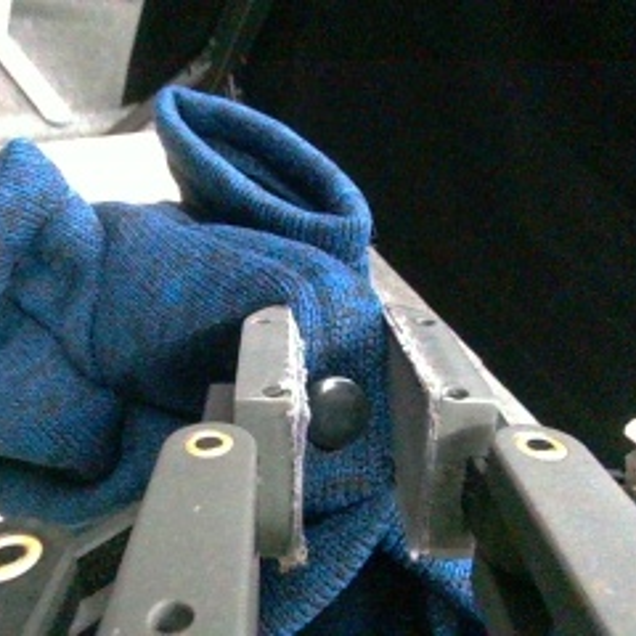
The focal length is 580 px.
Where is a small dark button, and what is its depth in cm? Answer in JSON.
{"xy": [337, 406], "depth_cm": 10.3}
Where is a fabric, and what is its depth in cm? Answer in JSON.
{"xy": [125, 345], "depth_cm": 11.4}
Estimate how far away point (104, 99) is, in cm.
173.2
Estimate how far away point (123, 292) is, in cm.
11.7
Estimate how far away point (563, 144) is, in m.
1.189
